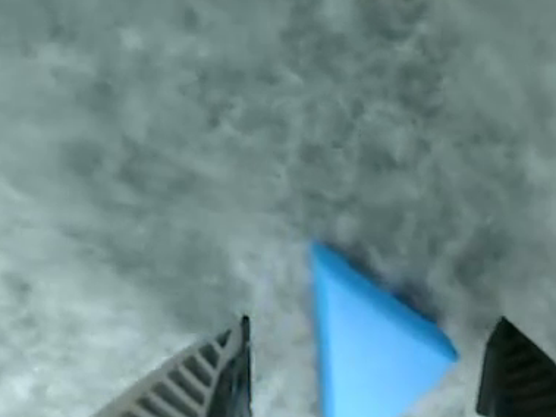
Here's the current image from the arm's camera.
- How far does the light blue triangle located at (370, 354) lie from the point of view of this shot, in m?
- The depth is 0.115 m.
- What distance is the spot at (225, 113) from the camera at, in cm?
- Close to 10.2 cm.
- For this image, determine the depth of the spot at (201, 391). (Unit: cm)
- Approximately 10.0 cm.
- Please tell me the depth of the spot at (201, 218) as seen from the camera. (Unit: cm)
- 11.0 cm, roughly.
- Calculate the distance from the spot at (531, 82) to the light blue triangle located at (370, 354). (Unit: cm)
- 5.3 cm or so.
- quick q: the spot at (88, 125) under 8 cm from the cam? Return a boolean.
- False
